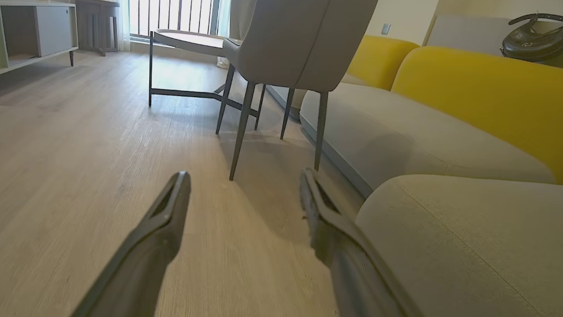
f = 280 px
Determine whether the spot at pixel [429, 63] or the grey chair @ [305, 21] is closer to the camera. The grey chair @ [305, 21] is closest.
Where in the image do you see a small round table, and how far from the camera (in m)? [188, 40], 1.37m
